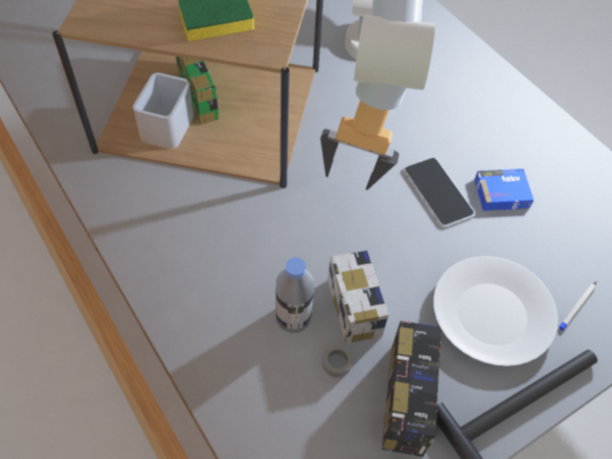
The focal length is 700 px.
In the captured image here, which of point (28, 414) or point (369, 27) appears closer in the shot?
point (369, 27)

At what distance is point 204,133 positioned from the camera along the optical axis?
1.382 m

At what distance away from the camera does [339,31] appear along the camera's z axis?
1.571 meters

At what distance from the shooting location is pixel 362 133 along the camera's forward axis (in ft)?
3.388

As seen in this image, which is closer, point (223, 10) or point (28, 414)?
point (223, 10)

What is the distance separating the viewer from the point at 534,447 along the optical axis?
1.759 m

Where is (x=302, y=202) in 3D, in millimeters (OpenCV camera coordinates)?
(-6, -50, 1306)

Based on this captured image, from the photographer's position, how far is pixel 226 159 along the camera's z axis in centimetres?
134.6

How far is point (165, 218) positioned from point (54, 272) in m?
0.855

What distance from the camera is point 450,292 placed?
1198 mm

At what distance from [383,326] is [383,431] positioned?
0.530 feet

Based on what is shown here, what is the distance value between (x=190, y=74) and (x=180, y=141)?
13.1 centimetres

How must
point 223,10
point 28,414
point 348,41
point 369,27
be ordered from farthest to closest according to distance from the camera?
point 28,414, point 348,41, point 223,10, point 369,27

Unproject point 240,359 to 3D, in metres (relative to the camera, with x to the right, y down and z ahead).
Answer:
(-0.105, 0.209, 1.129)

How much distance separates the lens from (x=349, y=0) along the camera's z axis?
5.353 ft

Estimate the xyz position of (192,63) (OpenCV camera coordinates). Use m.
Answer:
(-0.221, -0.324, 1.361)

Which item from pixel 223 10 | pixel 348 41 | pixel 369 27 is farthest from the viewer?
pixel 348 41

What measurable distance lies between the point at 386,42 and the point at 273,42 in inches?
10.27

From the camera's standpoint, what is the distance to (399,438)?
3.289 feet

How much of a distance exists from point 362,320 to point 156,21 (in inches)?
23.00

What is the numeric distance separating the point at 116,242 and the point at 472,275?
627mm

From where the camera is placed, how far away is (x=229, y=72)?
1.478 m

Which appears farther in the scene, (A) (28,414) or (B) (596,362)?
(A) (28,414)
